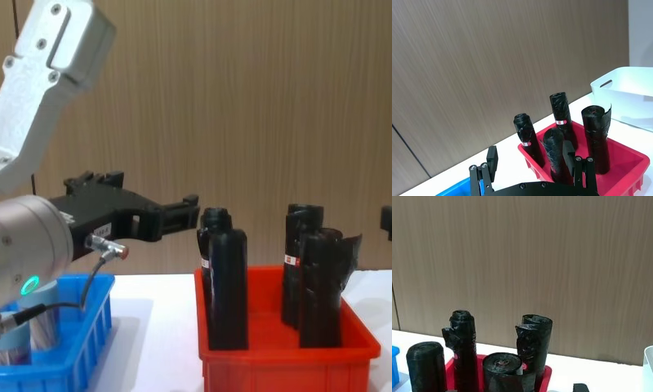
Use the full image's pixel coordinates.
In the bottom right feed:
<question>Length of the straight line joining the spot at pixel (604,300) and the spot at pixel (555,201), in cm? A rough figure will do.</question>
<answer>Somewhere around 22 centimeters.</answer>
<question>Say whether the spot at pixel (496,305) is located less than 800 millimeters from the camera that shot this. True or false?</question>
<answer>True.</answer>
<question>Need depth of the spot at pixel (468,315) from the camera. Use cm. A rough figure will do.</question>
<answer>Its depth is about 44 centimeters.</answer>
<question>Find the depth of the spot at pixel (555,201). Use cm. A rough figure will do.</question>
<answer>Approximately 54 centimeters.</answer>
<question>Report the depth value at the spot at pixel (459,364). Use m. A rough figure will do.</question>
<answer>Around 0.45 meters.</answer>
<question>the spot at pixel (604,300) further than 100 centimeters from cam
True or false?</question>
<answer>False.</answer>
